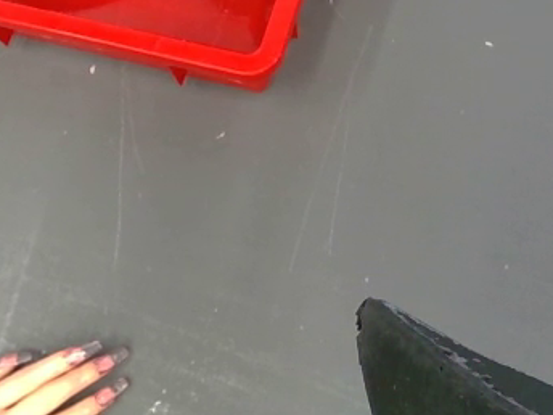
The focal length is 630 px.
1. how far away is the desk at (475,238) from the camera in this shot
A rough figure will do.
0.42 metres
2. Depth of the surface at (399,135) from the viewer? A rough figure will do.
0.44 metres
3. How far is the surface at (380,102) from where the picture was taken? A rough figure will do.
0.44 metres
4. What's the length of the vector from the surface at (399,135) to the desk at (475,238)? A rough figure will do.
0.08 metres
5. Looking at this photo, what's the depth of the surface at (463,7)? A rough figure will do.
0.45 metres
6. If I'm looking through this camera, how far away is the surface at (155,401)? A rough figure will do.
0.41 metres
